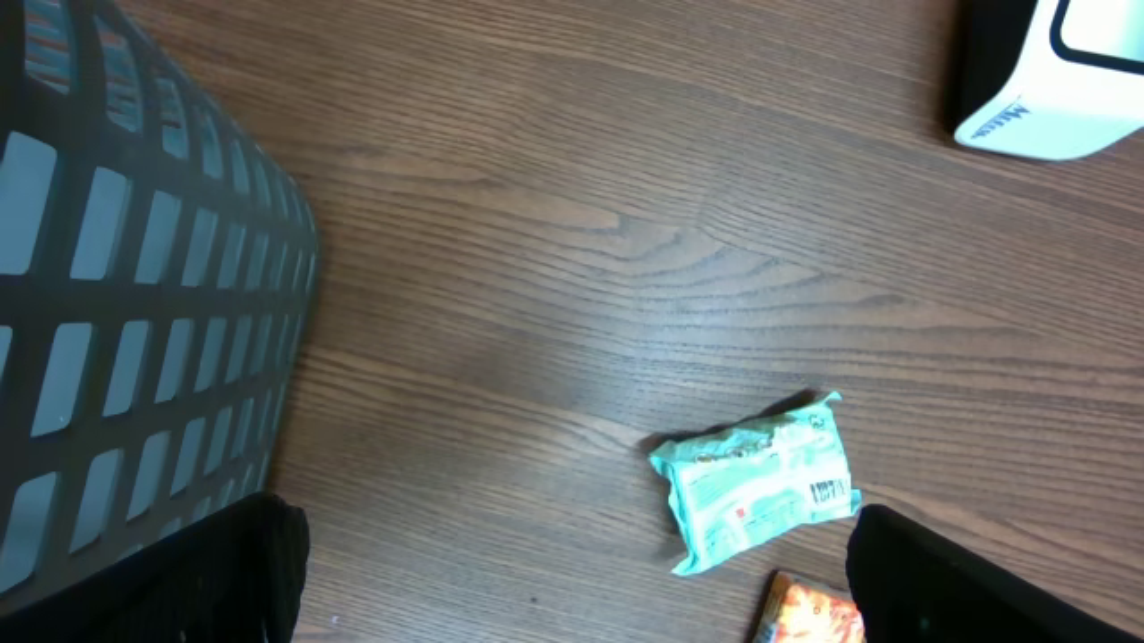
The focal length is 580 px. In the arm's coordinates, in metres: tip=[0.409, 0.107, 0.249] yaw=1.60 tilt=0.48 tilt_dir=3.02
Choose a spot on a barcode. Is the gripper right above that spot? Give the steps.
Barcode: at (828, 490)
Where the gripper would land: (541, 386)
Offset right in the picture ≈ 0.170 m
Offset up in the picture ≈ -0.060 m
Picture right, in the arm's axes = (cos(yaw), sin(yaw)) = (cos(1.60), sin(1.60)) = (-0.029, 1.000)
Picture up, in the arm's axes = (-sin(yaw), cos(yaw)) = (-1.000, -0.029)
Move = offset right × picture right + offset up × picture up = 0.170 × (-0.029, 1.000) + (-0.060) × (-1.000, -0.029) = (0.055, 0.172) m
New position = tip + move = (0.409, 0.107) + (0.055, 0.172) = (0.464, 0.279) m
Distance to move = √(0.055² + 0.172²) = 0.181 m
Lined up (within 0.02 m)? 0.181 ≥ 0.02, so no
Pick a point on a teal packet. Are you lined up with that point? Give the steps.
Teal packet: at (760, 474)
Where the gripper would land: (541, 386)
Offset right in the picture ≈ 0.126 m
Offset up in the picture ≈ -0.048 m
Picture right, in the arm's axes = (cos(yaw), sin(yaw)) = (cos(1.60), sin(1.60)) = (-0.029, 1.000)
Picture up, in the arm's axes = (-sin(yaw), cos(yaw)) = (-1.000, -0.029)
Move = offset right × picture right + offset up × picture up = 0.126 × (-0.029, 1.000) + (-0.048) × (-1.000, -0.029) = (0.044, 0.127) m
New position = tip + move = (0.409, 0.107) + (0.044, 0.127) = (0.453, 0.234) m
Distance to move = √(0.044² + 0.127²) = 0.134 m
Lined up (within 0.02 m)? 0.134 ≥ 0.02, so no
